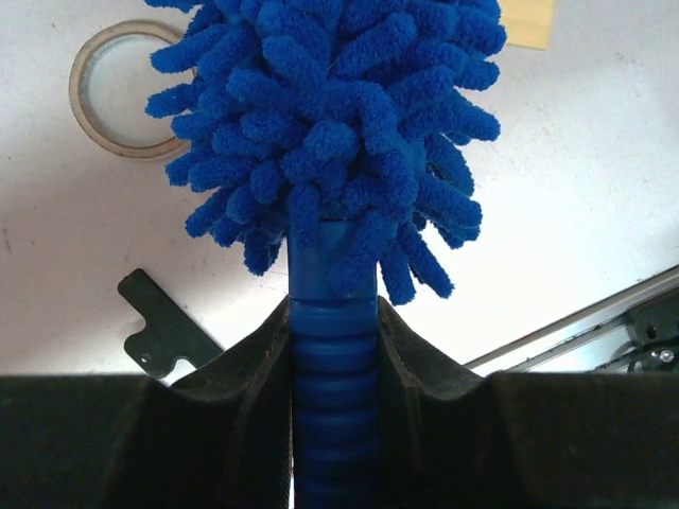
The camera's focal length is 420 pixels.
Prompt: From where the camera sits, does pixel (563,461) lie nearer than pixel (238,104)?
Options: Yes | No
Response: Yes

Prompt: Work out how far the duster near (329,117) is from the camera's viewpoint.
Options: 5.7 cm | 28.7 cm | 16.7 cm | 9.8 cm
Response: 9.8 cm

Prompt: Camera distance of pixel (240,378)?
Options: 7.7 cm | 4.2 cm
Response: 7.7 cm

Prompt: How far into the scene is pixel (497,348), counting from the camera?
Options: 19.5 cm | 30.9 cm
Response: 30.9 cm

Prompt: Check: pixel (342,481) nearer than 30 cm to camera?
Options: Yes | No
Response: Yes

